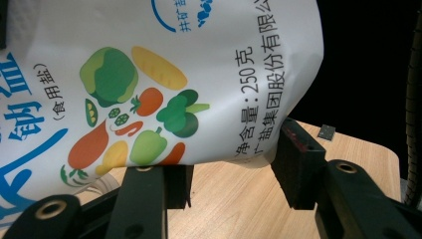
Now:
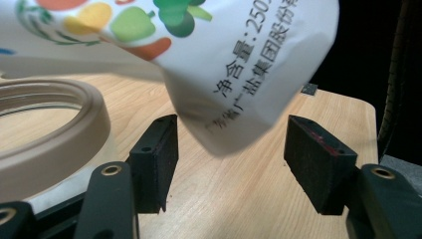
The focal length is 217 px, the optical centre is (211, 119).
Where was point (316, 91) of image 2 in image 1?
[334, 134]
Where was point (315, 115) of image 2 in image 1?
hidden
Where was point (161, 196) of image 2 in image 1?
on the gripper
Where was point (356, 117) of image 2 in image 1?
[378, 169]
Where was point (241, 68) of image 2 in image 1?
moved
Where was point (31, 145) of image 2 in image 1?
out of view
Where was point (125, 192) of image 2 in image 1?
on the gripper
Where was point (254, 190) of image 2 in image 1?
out of view
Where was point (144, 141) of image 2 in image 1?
on the gripper
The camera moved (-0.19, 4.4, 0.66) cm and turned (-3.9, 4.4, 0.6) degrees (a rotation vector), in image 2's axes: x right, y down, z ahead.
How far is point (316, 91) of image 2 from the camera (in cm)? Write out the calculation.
Match in image 1: (334, 134)
Lens distortion: small
Corrected for the turn = (334, 134) rotated by (3.9, -4.4, -0.6) degrees = (313, 118)
Parallax in y = 118 − 91 = 27 px
Pixels from centre = 118 − 119 = -1 px
Depth = (focal length × move down − pixels from centre × move ahead) ÷ parallax = (217 × 4.4 − (-1) × 0.66) ÷ 27 = (954.8 − (-0.66)) ÷ 27 = 955.46 ÷ 27 = 35.4 cm
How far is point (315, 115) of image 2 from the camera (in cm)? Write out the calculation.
Match in image 1: hidden, so can't triangulate
Depth ≈ 28.5 cm
